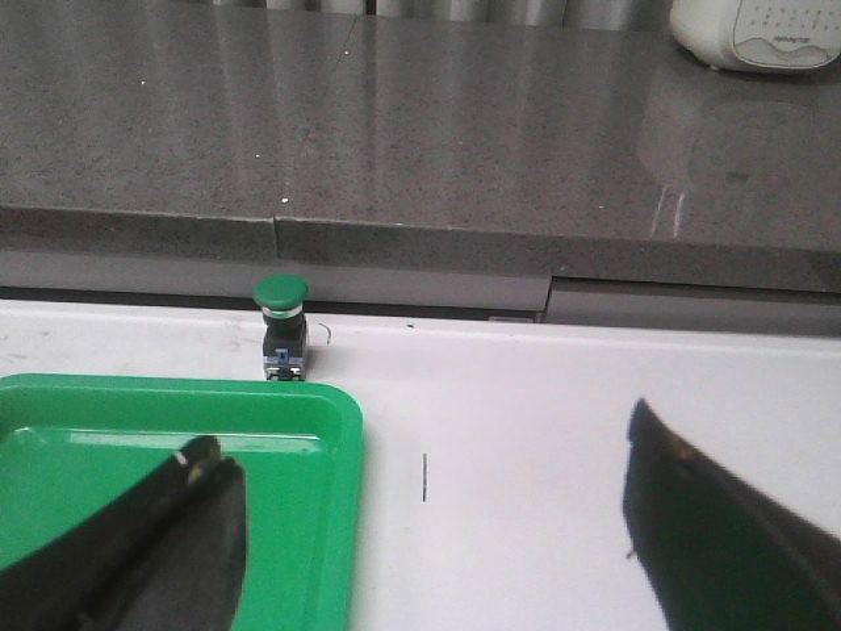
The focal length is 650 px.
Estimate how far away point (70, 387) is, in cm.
43.2
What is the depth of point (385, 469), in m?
0.43
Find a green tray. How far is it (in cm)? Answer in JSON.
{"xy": [80, 437], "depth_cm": 43.6}
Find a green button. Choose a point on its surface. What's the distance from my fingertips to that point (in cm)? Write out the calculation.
Where the fingertips would meet: at (432, 477), depth ≈ 11.7 cm
Green button: at (279, 292), depth ≈ 45.6 cm
Forward = object depth - fingertip depth = 45.6 - 11.7 = 33.9 cm
Right of the fingertips ≈ -10.0 cm
Down from the fingertips ≈ -3.7 cm
Distance = √(forward² + right² + down²) = √(33.9² + (-10.0)² + (-3.7)²) = 35.5 cm
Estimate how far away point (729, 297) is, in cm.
54.9
